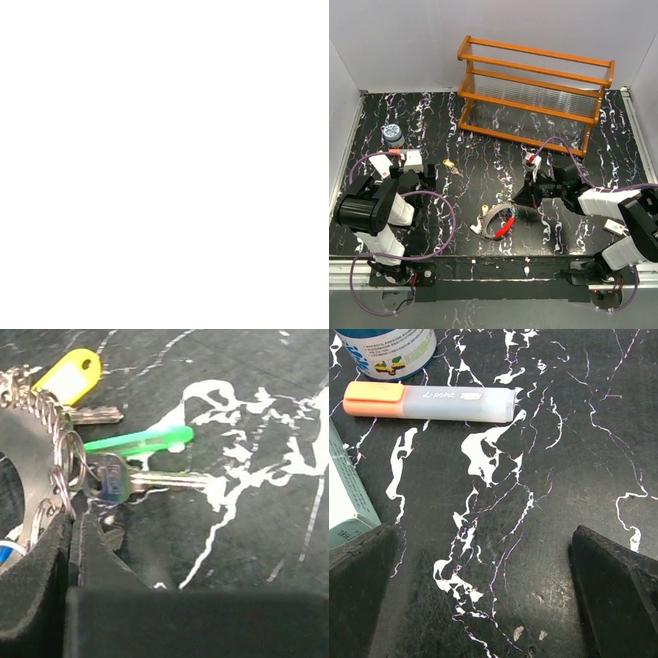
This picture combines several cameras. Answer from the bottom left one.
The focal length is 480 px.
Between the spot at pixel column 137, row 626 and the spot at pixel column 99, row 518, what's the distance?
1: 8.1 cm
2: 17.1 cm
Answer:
2
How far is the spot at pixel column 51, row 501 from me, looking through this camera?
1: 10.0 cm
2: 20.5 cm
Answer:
2
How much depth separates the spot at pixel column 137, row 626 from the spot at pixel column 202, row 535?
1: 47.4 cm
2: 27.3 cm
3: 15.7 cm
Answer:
3
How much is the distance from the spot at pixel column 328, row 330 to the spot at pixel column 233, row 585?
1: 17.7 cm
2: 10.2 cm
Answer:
2
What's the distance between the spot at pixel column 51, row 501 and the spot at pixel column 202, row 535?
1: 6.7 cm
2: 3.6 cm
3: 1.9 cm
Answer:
1
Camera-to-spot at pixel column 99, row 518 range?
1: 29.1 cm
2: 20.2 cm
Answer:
2
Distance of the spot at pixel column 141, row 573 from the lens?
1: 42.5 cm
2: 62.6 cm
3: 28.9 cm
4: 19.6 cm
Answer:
4
